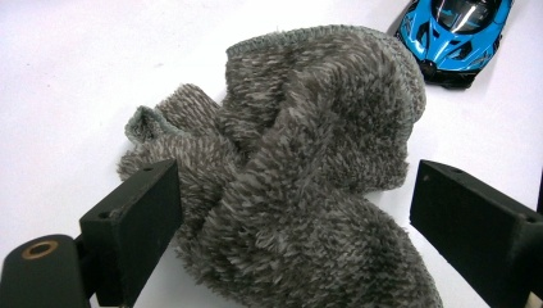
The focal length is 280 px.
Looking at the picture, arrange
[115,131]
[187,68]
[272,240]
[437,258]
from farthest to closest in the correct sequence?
[187,68], [115,131], [437,258], [272,240]

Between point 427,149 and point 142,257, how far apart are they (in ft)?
0.566

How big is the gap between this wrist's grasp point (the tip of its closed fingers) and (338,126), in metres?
0.025

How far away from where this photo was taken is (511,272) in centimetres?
6.6

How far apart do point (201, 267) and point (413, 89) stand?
0.105 m

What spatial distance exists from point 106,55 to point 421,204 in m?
0.216

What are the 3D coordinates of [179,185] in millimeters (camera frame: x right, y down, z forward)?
(-34, 12, 104)

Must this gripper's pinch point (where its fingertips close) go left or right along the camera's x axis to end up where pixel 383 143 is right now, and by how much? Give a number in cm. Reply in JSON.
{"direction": "right", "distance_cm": 4.0}

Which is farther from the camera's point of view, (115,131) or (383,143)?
(115,131)

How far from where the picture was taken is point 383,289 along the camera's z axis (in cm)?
9.2

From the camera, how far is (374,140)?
122mm

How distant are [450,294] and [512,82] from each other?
0.541ft

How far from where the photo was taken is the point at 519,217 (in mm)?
64

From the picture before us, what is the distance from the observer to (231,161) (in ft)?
0.392

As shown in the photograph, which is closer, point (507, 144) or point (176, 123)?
point (176, 123)

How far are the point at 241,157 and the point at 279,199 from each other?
53mm

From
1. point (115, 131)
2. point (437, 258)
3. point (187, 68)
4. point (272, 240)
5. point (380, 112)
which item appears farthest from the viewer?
point (187, 68)

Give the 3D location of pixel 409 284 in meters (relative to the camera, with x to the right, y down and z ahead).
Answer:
(0.048, 0.045, 0.096)

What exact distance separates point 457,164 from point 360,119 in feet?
0.347

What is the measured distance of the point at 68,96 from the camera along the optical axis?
0.181m

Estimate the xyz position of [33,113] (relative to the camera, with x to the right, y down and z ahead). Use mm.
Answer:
(-151, -26, 175)

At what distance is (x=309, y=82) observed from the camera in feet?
0.285

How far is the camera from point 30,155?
0.536 ft

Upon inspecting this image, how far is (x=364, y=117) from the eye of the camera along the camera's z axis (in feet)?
0.355

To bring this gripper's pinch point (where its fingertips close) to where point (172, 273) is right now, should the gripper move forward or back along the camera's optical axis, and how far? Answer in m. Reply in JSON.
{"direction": "forward", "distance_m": 0.027}

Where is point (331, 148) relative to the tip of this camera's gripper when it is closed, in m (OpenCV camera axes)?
(0.015, -0.010, 0.001)

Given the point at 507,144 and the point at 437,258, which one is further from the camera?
the point at 507,144
